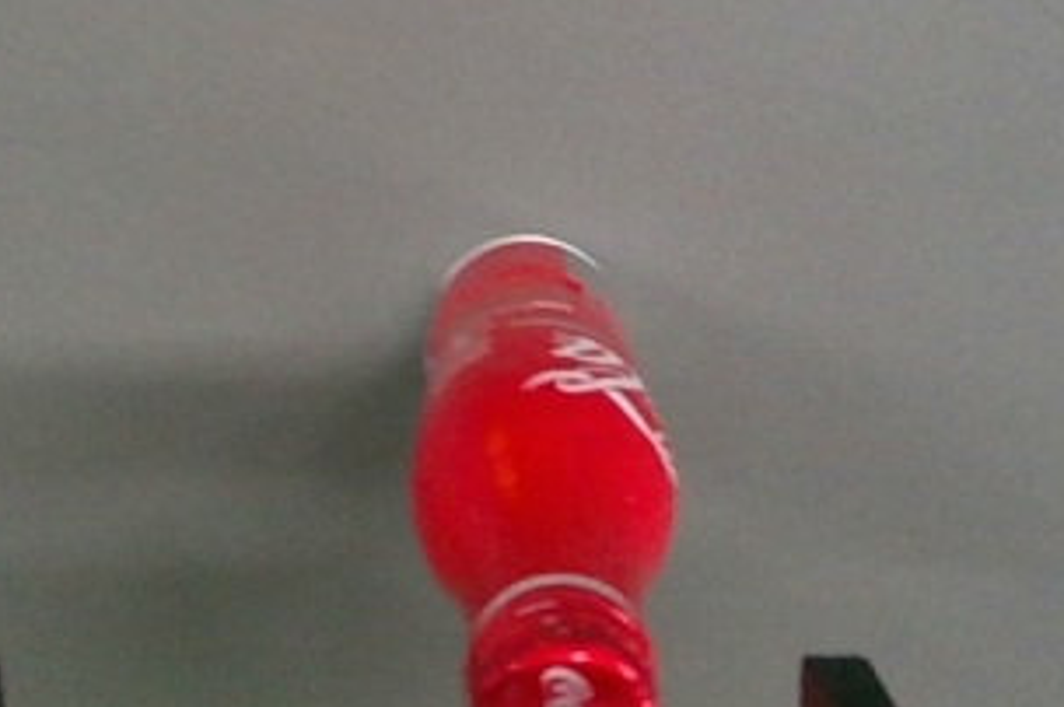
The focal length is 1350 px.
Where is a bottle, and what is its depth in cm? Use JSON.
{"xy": [544, 460], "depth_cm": 21.5}
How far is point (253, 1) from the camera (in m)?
0.341
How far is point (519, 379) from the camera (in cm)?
23.5
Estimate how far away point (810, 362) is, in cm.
36.6
